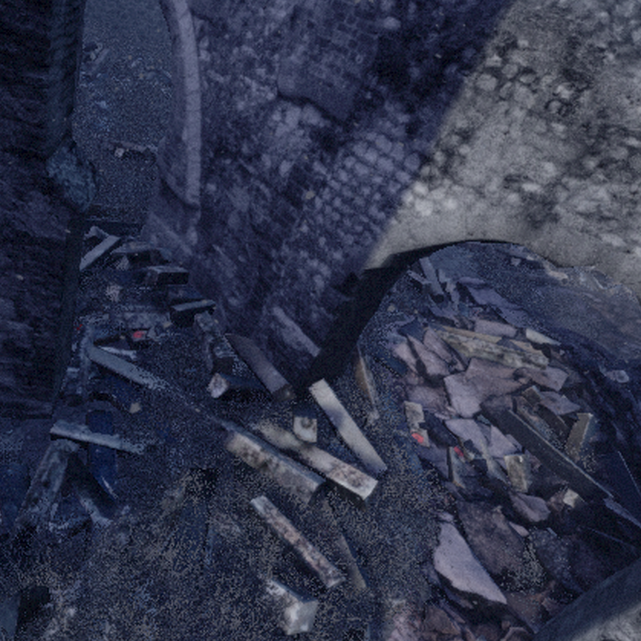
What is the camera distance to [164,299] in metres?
5.86

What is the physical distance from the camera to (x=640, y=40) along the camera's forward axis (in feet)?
10.2

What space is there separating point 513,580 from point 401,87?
455 cm

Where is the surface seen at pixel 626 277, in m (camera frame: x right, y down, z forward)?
(1.78, -0.26, 3.11)

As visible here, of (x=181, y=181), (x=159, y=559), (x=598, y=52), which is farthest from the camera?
(x=181, y=181)

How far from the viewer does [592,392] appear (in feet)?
23.9

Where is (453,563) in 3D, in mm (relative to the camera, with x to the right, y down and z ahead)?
(1192, 2233, 4769)

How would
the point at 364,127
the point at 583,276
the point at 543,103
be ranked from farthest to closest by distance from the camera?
1. the point at 583,276
2. the point at 364,127
3. the point at 543,103

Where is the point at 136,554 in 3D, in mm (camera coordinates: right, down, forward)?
(-1360, 1711, 3518)

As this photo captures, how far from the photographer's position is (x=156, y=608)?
316 cm

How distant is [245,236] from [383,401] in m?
2.54

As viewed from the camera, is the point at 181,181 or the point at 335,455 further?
the point at 181,181

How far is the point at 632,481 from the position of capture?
6.17 meters

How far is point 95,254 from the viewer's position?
5579 mm

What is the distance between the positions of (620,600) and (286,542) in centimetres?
232

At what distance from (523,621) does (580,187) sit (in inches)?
145

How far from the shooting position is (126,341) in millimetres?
5323

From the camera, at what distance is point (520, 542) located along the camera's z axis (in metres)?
5.11

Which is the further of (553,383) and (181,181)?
(553,383)

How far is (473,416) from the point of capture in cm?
672

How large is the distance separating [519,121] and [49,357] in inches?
151

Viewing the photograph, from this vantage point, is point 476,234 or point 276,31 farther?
point 276,31

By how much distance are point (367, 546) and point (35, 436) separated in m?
2.99
